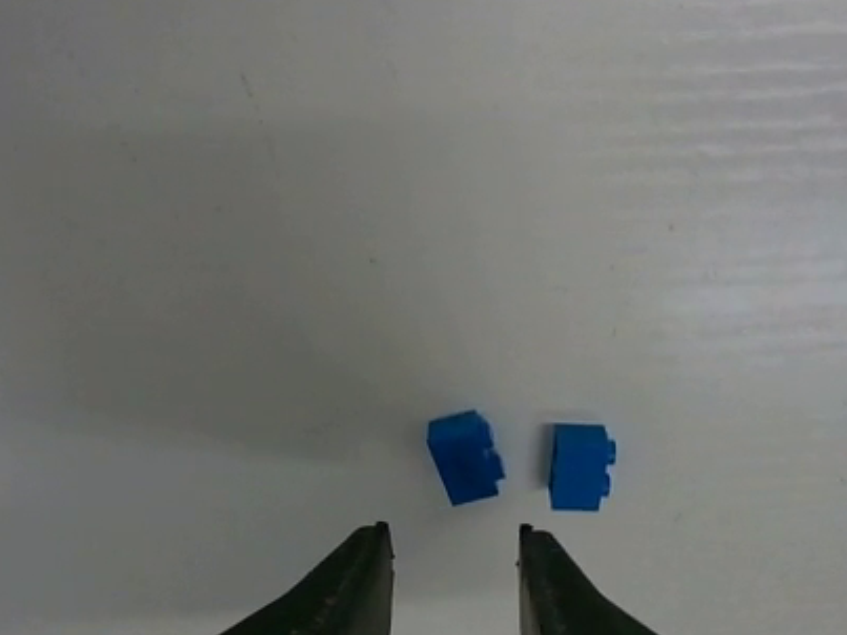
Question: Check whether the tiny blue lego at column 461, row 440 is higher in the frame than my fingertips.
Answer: yes

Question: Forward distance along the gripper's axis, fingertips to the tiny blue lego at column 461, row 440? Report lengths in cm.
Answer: 1.8 centimeters

